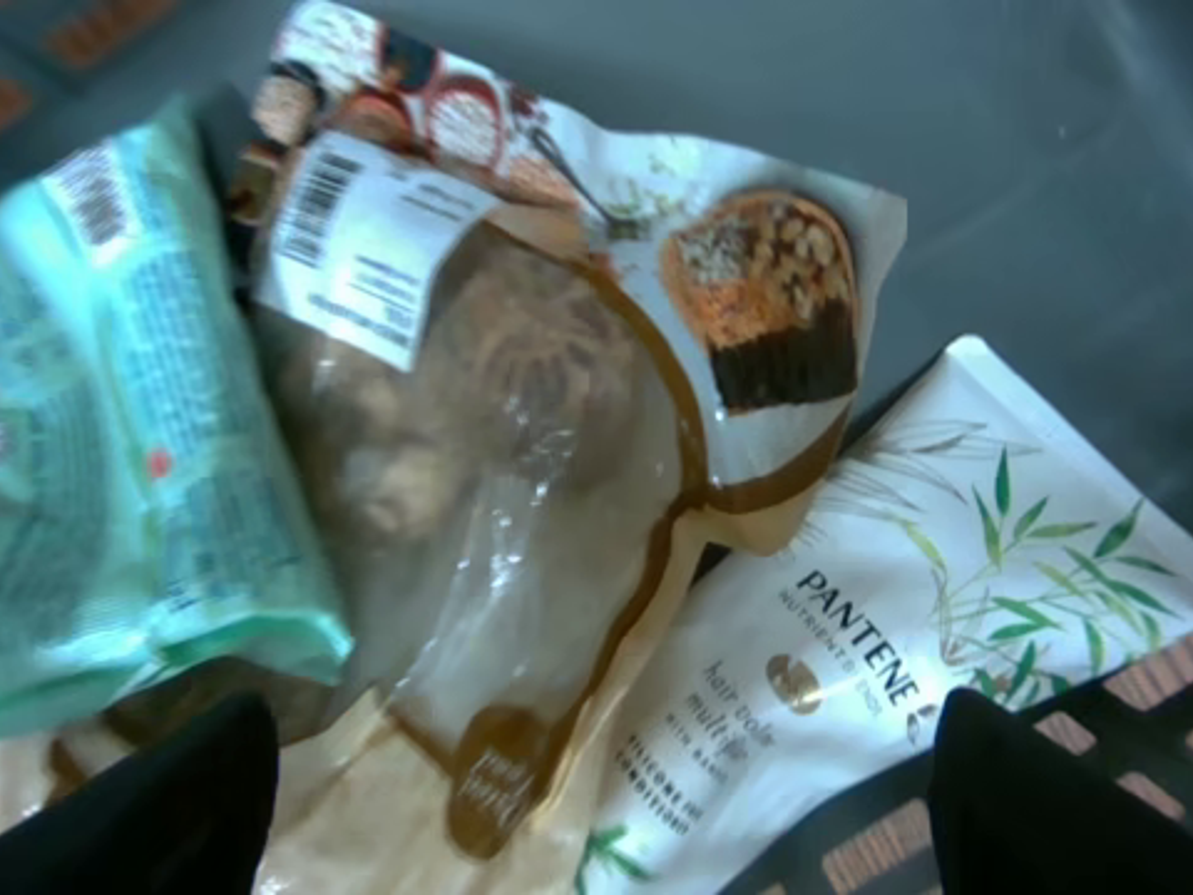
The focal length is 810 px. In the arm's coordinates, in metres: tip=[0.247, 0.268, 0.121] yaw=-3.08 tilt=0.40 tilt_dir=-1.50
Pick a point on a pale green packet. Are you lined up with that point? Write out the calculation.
Pale green packet: pixel (137, 568)
Where the gripper would land: (590, 572)
Gap right in the picture ~ -0.084 m
Gap up in the picture ~ 0.008 m
Picture right, in the arm's axes = (cos(yaw), sin(yaw)) = (cos(-3.08), sin(-3.08)) = (-0.998, -0.062)
Picture up, in the arm's axes = (-sin(yaw), cos(yaw)) = (0.062, -0.998)
Move = gap right * picture right + gap up * picture up = -0.084 * (-0.998, -0.062) + 0.008 * (0.062, -0.998) = (0.084, -0.003) m
Target = tip + move = (0.247, 0.268) + (0.084, -0.003) = (0.331, 0.265) m
Length of the move = sqrt(0.084**2 + (-0.003)**2) = 0.084 m
Lined up (within 0.02 m)? 0.084 >= 0.02, so no
